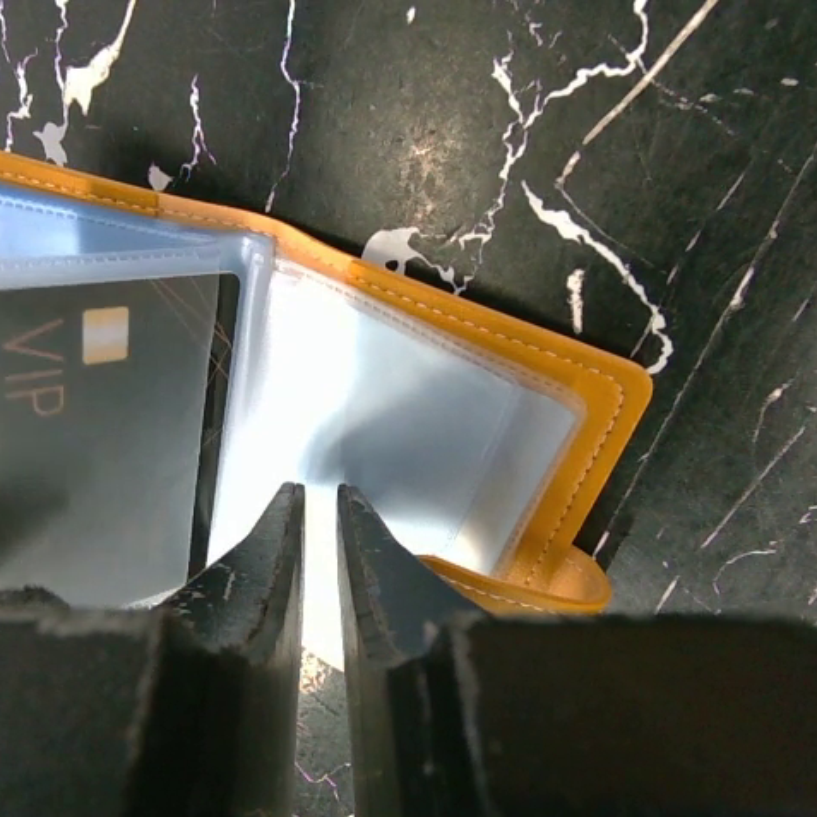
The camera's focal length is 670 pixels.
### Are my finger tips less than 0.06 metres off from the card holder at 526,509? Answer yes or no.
yes

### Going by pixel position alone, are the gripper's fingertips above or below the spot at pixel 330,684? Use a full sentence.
The gripper's fingertips appear above the spot at pixel 330,684 in the 2D image.

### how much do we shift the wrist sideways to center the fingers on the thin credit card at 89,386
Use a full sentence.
To line the gripper up with the thin credit card at 89,386, it needs to move 4.3 centimetres to the left.

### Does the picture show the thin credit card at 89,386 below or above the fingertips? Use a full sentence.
The thin credit card at 89,386 appears above the fingertips in the picture.

